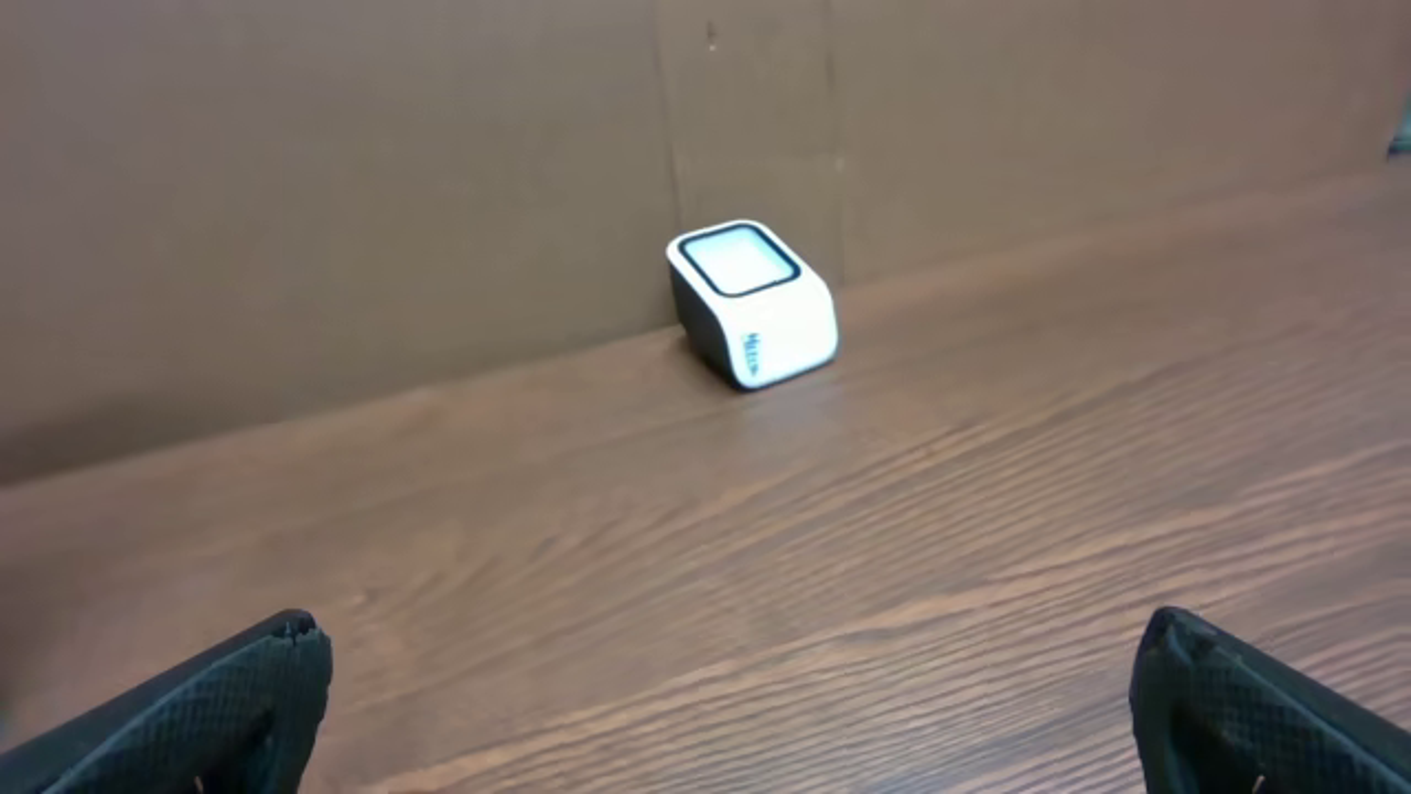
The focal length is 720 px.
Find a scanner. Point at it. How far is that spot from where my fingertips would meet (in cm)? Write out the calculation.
Where the fingertips would meet: pixel (700, 652), depth ~ 9.5 cm
Scanner: pixel (752, 303), depth ~ 50.3 cm
Ahead = object depth - fingertip depth = 50.3 - 9.5 = 40.8 cm
Right of the fingertips ~ 3.2 cm
Down from the fingertips ~ -10.1 cm
Straight-line distance = sqrt(ahead**2 + right**2 + down**2) = sqrt(40.8**2 + 3.2**2 + (-10.1)**2) = 42.2 cm
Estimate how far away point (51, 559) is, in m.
0.449
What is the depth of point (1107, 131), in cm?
68.0
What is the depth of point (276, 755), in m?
0.086
